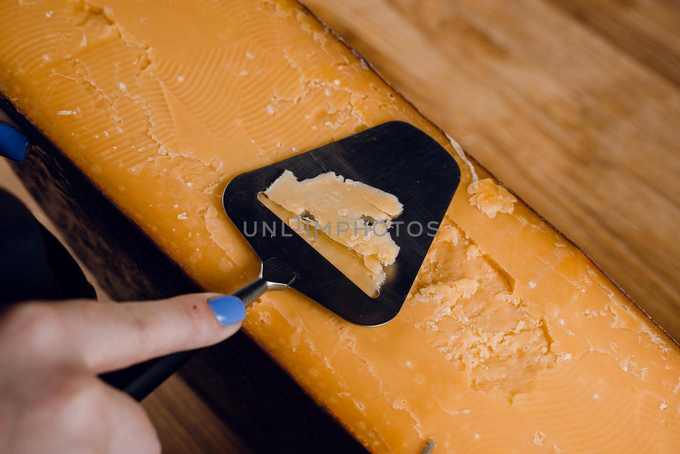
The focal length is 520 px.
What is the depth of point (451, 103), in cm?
25.6
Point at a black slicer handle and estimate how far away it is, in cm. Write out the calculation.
Location: (170, 363)
Edges: (121, 390), (268, 282)
Size in pixels = √((268 - 121)² + (390 - 282)²) = 182 px
Real size ≈ 6.4 cm
Depth = focal length · real size / size in pixels = 520 · 6.4 / 182 = 18.3 cm
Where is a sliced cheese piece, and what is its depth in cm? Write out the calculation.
Location: (342, 218)
Edges: (279, 177), (398, 253)
Size in pixels = √((398 - 279)² + (253 - 177)²) = 141 px
Real size ≈ 6.2 cm
Depth = focal length · real size / size in pixels = 520 · 6.2 / 141 = 22.9 cm
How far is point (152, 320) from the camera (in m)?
0.160
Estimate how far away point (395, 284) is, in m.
0.222
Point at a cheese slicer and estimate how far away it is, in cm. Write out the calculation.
Location: (302, 263)
Edges: (114, 385), (446, 151)
Size in pixels = √((446 - 114)² + (385 - 151)²) = 406 px
Real size ≈ 18.0 cm
Depth = focal length · real size / size in pixels = 520 · 18.0 / 406 = 23.1 cm
